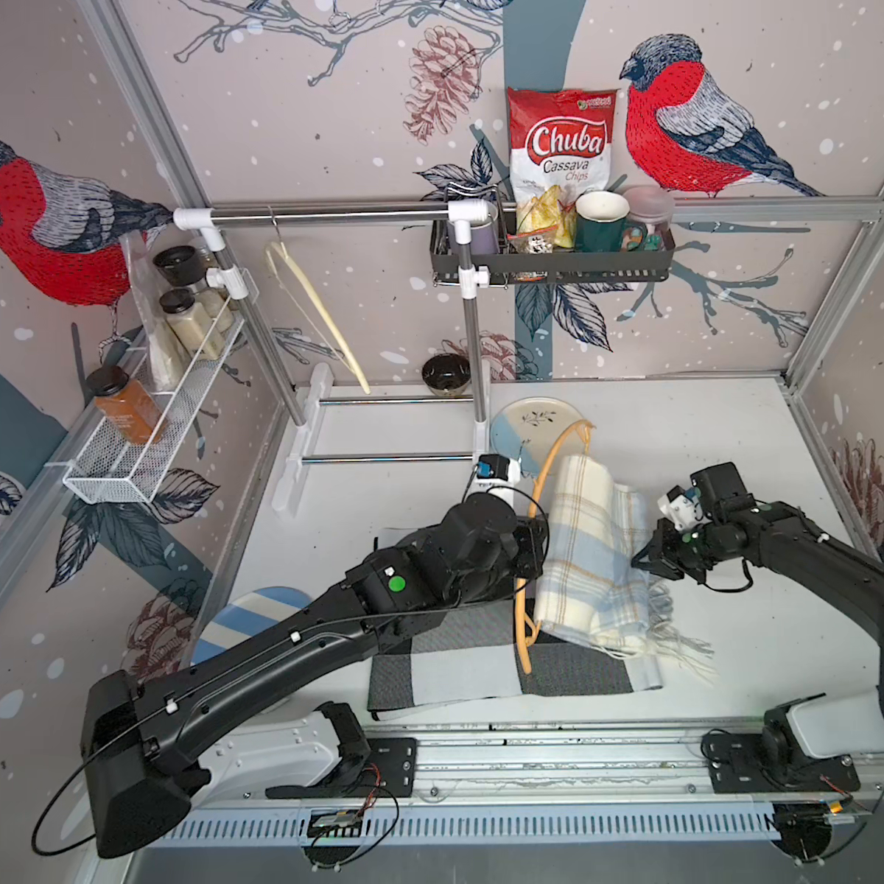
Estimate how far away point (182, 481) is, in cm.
90.9
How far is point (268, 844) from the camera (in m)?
0.698
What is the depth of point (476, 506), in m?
0.527
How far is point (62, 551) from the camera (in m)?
0.669
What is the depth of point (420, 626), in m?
0.506
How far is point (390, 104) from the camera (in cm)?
85.1
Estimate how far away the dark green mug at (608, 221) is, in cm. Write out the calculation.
Real span ~ 11.0 cm
Endpoints: (574, 221), (642, 221)
Span in the image = 642 - 574 = 68 px
Focal length ~ 540 px
Distance from the camera = focal length * real span / span in the image = 540 * 11.0 / 68 = 87.4 cm
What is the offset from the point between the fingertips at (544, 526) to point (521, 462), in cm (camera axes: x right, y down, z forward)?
-3.2, -8.9, -6.3
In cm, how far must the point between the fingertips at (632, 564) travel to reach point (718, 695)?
22.6
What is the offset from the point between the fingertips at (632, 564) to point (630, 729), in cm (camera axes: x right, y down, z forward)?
-2.2, 22.0, -8.3
